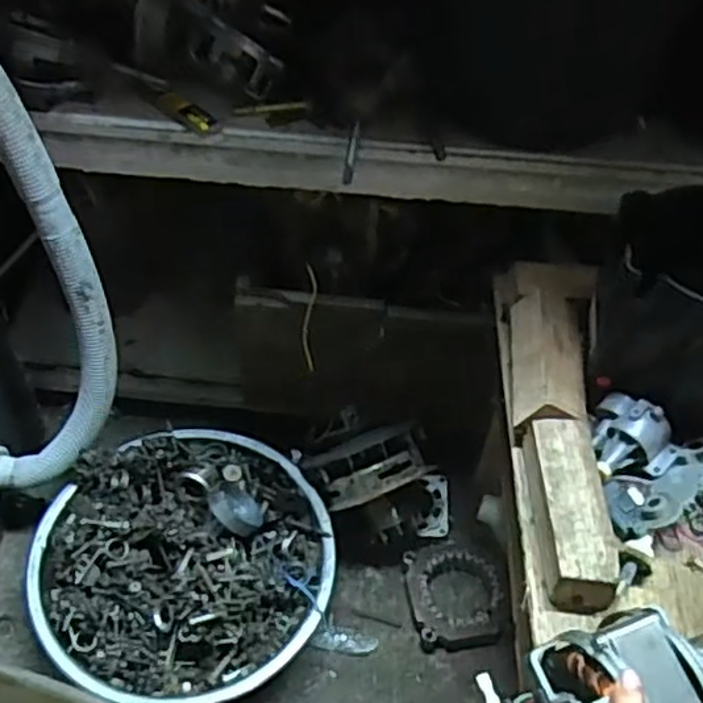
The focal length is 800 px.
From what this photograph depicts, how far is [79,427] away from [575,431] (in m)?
0.491

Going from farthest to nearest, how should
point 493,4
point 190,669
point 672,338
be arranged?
1. point 190,669
2. point 493,4
3. point 672,338

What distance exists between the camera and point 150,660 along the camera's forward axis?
0.726 metres

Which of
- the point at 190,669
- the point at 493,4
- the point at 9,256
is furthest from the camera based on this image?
the point at 9,256

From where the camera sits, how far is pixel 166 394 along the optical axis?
37.77 inches

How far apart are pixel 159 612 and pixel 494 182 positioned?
0.492 m

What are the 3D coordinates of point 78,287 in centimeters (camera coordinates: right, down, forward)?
(-24.8, -5.8, 71.7)

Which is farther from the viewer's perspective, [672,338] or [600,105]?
[600,105]

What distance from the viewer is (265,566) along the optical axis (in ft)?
2.529

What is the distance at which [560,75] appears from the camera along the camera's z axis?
27.00 inches

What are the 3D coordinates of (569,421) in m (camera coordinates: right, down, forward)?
(0.154, 0.050, 0.571)

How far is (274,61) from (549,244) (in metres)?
0.317

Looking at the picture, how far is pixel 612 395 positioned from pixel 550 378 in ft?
0.167

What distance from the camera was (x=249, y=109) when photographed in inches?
27.07

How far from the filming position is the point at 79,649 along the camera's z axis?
2.372 feet

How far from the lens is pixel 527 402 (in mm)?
585

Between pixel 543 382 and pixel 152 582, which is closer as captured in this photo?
pixel 543 382

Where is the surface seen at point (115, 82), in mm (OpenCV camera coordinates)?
(-203, -230, 686)

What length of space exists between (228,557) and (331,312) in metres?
0.266

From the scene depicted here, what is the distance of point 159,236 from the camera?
37.54 inches

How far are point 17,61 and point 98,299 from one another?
8.39 inches

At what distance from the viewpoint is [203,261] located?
39.06 inches

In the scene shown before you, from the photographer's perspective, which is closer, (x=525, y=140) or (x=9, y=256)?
(x=525, y=140)
